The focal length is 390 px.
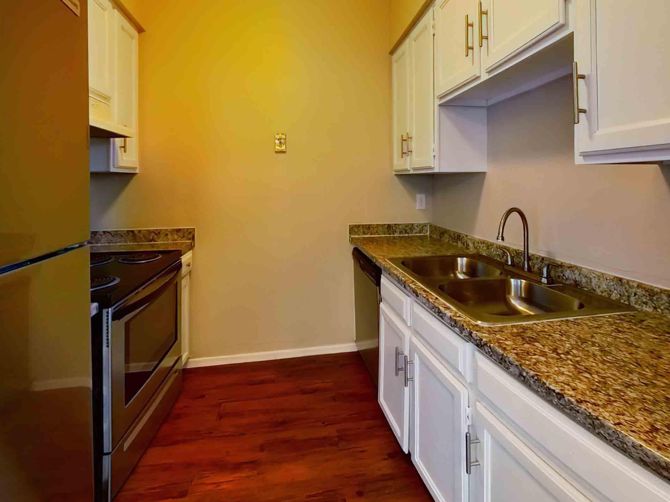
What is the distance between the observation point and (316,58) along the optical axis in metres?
2.84

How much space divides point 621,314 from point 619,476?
2.29 feet

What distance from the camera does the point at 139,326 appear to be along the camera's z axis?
1.79m

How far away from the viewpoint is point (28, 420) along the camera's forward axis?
0.72 meters

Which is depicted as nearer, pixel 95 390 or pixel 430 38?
pixel 95 390

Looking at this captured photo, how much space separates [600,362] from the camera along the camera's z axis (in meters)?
0.83

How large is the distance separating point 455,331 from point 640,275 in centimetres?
65

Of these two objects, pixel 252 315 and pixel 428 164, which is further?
pixel 252 315

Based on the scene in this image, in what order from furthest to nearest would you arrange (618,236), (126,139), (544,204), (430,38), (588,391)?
(126,139) → (430,38) → (544,204) → (618,236) → (588,391)

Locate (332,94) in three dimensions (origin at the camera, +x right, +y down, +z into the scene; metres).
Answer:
(-0.01, -1.16, 2.88)

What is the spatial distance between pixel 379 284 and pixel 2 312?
5.42 ft

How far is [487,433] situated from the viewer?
1.01 metres

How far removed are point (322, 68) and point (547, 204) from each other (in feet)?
6.38

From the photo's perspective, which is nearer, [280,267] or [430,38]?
[430,38]

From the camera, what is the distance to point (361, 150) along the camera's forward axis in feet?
9.68

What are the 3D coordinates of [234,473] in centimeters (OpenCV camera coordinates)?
(-46, 101, 178)

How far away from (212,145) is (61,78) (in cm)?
201

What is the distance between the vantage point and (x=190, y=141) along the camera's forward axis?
2.74 metres

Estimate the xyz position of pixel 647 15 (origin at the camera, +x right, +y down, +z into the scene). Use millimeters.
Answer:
(664, -500, 793)

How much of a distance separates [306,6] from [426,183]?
1.56 meters

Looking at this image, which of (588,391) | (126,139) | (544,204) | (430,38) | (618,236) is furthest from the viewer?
(126,139)

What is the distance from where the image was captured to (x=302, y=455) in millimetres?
1887

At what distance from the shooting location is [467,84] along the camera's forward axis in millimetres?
1714
